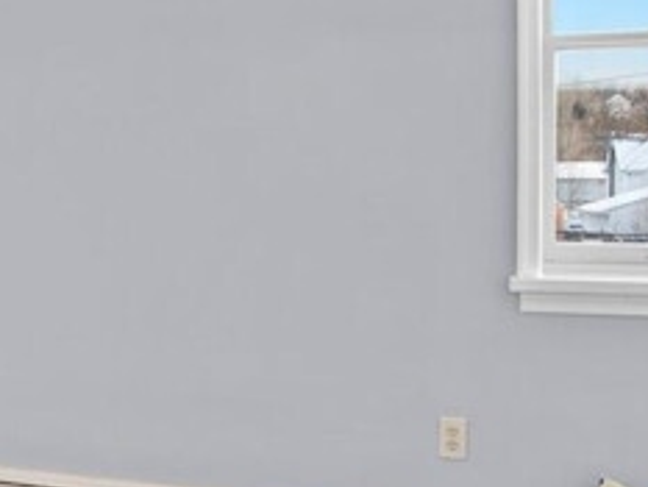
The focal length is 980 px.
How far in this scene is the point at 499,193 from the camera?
3.06 m

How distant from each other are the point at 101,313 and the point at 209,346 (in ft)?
1.24

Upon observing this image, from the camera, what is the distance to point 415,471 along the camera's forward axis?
3.13m

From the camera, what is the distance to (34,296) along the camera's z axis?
3.23 meters

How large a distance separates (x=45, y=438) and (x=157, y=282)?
0.66m

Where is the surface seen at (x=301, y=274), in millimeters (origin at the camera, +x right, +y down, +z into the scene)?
(-79, 92, 3121)

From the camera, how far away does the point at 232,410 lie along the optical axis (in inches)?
125

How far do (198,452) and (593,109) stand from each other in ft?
5.23

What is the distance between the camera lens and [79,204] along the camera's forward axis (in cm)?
319

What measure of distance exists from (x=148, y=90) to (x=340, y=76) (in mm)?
611

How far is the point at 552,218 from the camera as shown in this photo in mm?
3166

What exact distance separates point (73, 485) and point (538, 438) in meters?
1.44

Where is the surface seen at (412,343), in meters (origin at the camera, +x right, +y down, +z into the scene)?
(0.25, 0.29, 3.11)

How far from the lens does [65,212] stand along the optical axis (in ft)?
10.5

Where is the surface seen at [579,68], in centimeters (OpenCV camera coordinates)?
(74, -53, 315)

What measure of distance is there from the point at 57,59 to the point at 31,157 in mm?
341

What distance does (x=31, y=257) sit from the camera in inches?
127

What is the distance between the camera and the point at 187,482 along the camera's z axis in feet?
10.5
